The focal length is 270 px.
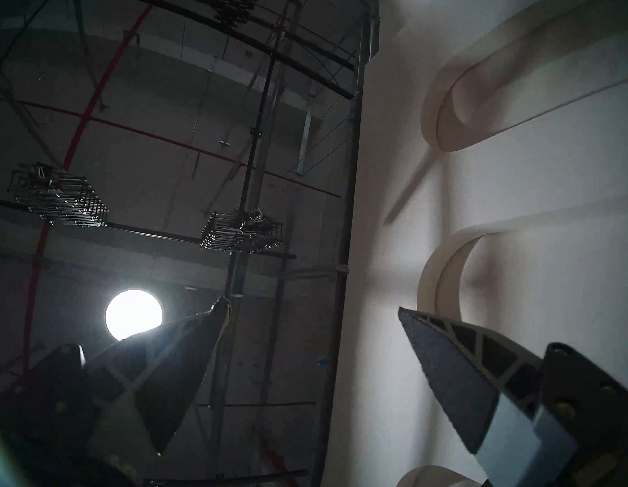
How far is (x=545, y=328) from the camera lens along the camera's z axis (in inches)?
42.74

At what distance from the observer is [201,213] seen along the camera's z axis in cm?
385.0

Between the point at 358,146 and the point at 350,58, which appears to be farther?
the point at 350,58

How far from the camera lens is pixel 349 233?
2.473 metres

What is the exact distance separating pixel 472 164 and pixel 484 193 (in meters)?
0.206

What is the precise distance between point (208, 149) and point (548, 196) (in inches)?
167.20

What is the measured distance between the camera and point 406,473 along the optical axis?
1328 millimetres

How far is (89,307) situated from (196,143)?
2732 mm

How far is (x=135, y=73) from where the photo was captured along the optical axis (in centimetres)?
353.7

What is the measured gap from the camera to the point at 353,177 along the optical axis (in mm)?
2594

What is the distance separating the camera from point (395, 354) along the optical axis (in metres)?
1.659

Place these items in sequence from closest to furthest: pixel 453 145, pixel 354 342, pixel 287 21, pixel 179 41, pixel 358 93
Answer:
pixel 453 145
pixel 354 342
pixel 358 93
pixel 179 41
pixel 287 21

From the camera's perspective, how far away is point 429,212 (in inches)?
65.32

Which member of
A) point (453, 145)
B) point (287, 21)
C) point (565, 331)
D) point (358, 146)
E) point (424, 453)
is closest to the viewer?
point (565, 331)

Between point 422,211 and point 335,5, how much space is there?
16.714 feet

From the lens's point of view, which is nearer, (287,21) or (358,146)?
(358,146)

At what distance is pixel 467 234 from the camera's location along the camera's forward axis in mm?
1464

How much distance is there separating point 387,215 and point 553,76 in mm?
1396

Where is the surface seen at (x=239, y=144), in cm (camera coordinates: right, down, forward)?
(-122.2, -161.0, 424.0)

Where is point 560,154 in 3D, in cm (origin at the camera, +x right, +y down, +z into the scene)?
(111.3, -39.9, 99.2)

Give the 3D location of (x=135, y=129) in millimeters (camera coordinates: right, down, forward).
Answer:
(-2567, -1620, 3469)

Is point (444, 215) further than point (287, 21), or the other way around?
point (287, 21)

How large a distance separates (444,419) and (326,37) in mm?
6572
